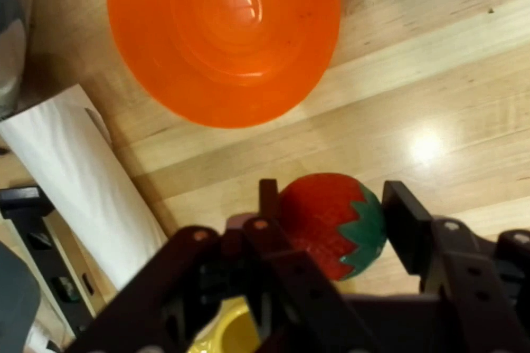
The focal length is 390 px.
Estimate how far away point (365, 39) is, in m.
0.237
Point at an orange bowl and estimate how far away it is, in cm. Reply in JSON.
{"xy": [226, 35], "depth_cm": 24.4}
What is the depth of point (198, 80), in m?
0.247
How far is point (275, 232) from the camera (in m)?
0.120
